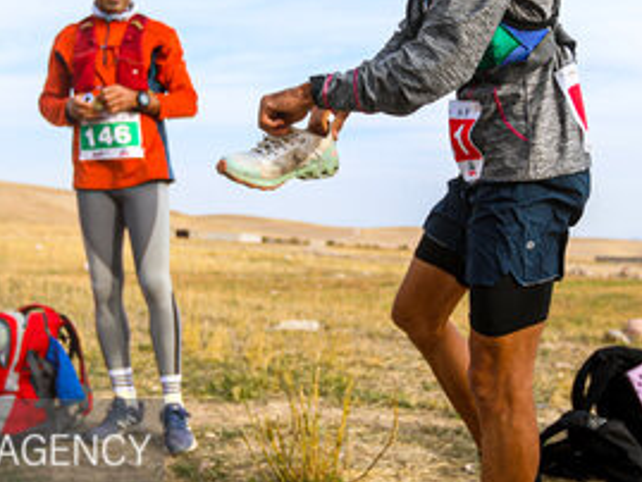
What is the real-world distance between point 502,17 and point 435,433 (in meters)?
3.50

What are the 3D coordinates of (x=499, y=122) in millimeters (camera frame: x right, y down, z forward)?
(527, -348, 2551)

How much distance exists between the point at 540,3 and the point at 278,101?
2.64ft

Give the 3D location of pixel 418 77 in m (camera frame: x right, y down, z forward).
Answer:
(0.26, -0.44, 2.31)

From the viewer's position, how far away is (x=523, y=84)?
2.53m

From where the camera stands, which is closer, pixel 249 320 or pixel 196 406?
pixel 196 406

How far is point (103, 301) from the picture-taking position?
4.99 m

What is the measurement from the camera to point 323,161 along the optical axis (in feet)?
8.99

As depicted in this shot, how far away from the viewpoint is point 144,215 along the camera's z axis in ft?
15.9

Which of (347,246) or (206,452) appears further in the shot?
(347,246)

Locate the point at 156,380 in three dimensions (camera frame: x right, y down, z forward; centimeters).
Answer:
(-123, 104, 684)

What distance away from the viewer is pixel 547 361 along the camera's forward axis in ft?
27.5

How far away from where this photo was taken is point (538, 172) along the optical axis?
2503 millimetres

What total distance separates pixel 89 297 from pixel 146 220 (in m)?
8.31

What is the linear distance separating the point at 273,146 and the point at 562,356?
6.70 metres

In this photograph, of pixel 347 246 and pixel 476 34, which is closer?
pixel 476 34

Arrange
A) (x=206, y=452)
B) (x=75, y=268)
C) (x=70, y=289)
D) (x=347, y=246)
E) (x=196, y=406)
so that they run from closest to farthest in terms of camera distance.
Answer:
(x=206, y=452)
(x=196, y=406)
(x=70, y=289)
(x=75, y=268)
(x=347, y=246)

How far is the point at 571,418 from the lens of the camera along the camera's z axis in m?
4.55

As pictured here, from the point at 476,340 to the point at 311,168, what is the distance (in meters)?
0.72

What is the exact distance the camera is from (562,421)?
462cm

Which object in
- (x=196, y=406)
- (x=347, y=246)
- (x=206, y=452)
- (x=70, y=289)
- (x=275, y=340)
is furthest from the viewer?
(x=347, y=246)

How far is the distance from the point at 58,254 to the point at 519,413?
2447 centimetres

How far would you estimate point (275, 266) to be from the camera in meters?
25.8
